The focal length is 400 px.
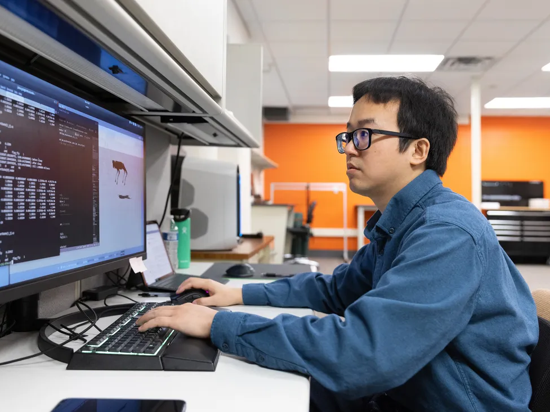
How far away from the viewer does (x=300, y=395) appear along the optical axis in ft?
1.86

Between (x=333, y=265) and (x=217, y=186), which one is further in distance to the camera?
(x=333, y=265)

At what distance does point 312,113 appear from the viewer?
7500 millimetres

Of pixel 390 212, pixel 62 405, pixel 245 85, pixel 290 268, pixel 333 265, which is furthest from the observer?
pixel 333 265

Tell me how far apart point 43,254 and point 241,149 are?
3.31 metres

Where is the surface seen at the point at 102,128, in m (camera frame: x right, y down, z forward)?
(-0.38, -0.17, 0.88)

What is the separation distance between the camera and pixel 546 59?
4.59 metres

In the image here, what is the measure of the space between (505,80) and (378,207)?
5347mm

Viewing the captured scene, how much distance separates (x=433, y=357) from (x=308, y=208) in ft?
22.4

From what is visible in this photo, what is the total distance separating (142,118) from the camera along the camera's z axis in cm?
135

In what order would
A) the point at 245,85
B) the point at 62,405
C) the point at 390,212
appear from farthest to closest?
the point at 245,85 → the point at 390,212 → the point at 62,405

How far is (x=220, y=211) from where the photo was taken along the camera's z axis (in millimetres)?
2109

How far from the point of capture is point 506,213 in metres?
6.60

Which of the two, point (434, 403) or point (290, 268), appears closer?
point (434, 403)

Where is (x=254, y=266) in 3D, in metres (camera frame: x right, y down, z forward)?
(-0.09, 0.26, 1.70)

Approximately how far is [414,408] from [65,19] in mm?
864

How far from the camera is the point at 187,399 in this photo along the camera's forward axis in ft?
1.76

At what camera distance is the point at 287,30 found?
3.87m

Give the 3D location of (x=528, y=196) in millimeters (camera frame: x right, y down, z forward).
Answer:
(4438, -168, 7197)

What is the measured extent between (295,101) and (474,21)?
3.32m

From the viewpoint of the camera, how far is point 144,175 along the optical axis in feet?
3.73

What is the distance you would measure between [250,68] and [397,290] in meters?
1.69

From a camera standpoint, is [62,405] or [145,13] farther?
[145,13]
